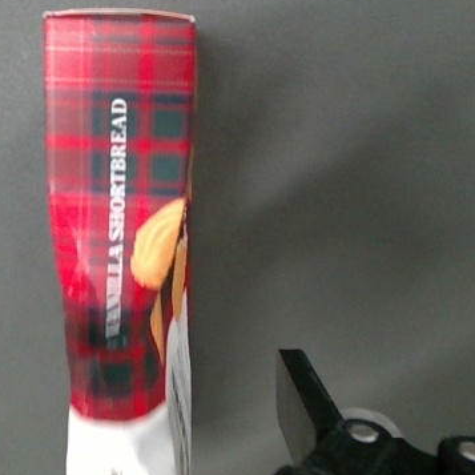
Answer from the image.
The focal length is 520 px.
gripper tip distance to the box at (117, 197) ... 5.8 centimeters
